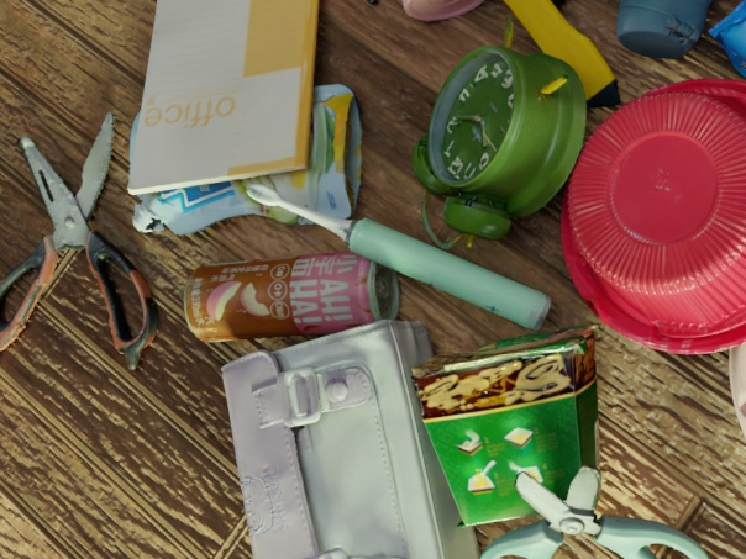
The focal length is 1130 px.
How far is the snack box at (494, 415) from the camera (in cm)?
73.3
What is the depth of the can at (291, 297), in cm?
81.6
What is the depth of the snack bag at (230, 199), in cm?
86.7
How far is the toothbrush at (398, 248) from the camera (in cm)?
77.7
